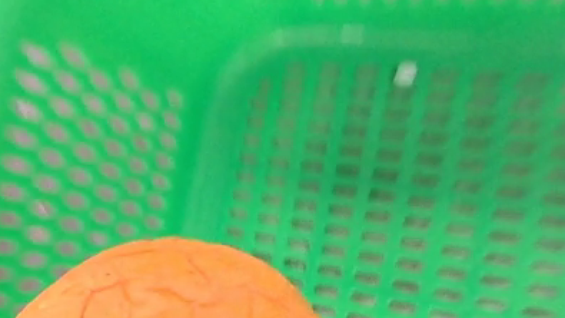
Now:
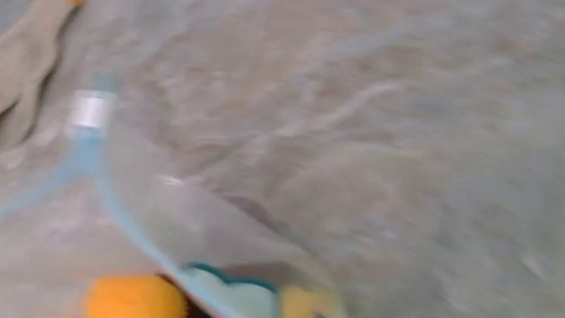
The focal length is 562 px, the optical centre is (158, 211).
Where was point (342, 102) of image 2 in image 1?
out of view
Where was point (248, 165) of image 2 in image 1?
out of view
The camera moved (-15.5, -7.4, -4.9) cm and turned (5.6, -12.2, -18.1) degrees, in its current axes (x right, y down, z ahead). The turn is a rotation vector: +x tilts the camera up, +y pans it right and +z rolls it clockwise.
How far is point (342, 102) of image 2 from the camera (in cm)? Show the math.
Match in image 1: out of view, so can't triangulate
Depth ≈ 38.1 cm
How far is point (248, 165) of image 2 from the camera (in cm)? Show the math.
Match in image 1: out of view, so can't triangulate
Depth ≈ 40.9 cm
